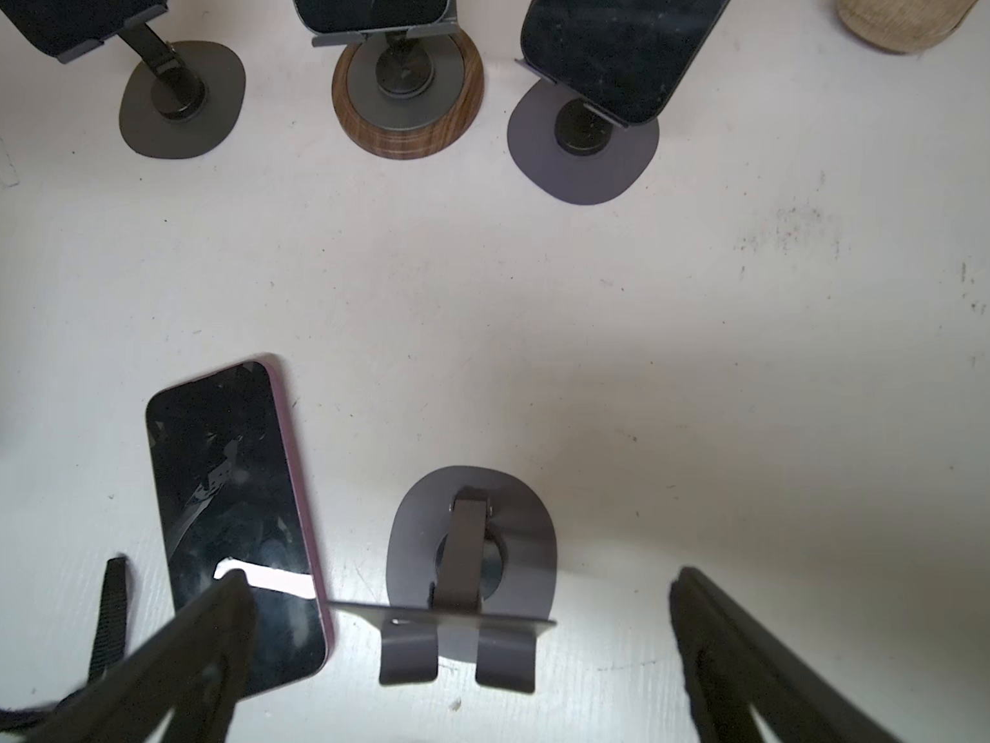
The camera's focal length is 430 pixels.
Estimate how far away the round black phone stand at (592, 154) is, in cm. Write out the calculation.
True span ≈ 8.4 cm
Endpoints: (508, 123), (641, 172)
Span in the image = √((641 - 508)² + (172 - 123)²) = 142 px
Depth = focal length · true span / span in the image = 430 · 8.4 / 142 = 25.4 cm
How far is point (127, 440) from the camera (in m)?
0.24
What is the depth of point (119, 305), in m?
0.26
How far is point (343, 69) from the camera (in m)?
0.27
